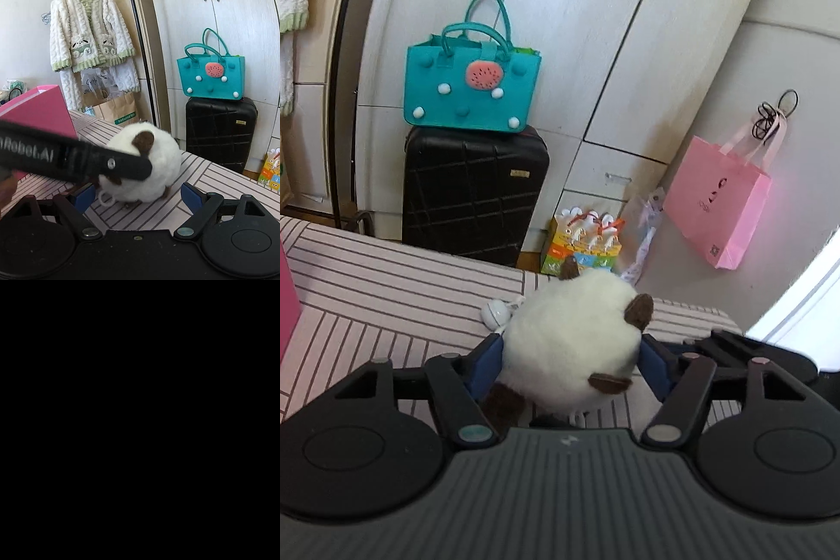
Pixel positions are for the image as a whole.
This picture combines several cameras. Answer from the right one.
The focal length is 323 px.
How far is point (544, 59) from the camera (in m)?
0.74
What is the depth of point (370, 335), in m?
0.16
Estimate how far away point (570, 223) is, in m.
1.13
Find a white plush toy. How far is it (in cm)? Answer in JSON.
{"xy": [570, 341], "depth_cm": 13.9}
